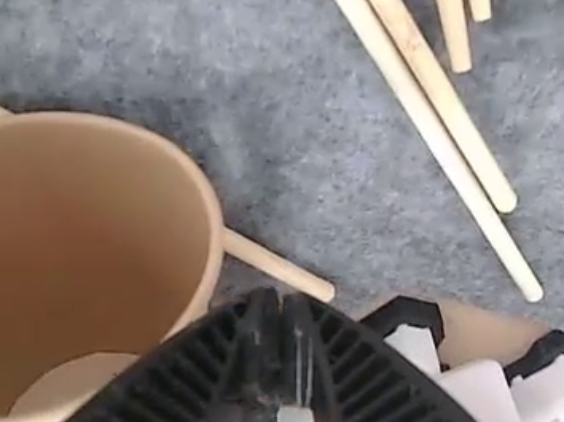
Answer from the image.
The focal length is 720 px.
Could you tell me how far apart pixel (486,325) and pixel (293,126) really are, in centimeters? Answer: Looks like 9.3 cm.
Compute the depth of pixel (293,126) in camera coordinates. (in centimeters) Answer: The depth is 17.3 cm.
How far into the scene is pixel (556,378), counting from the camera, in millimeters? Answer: Somewhere near 224 mm.
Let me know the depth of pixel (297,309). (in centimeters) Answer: Approximately 12.7 cm.
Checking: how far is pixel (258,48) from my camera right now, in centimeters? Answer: 16.1 cm.
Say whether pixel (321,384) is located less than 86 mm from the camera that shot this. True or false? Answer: false
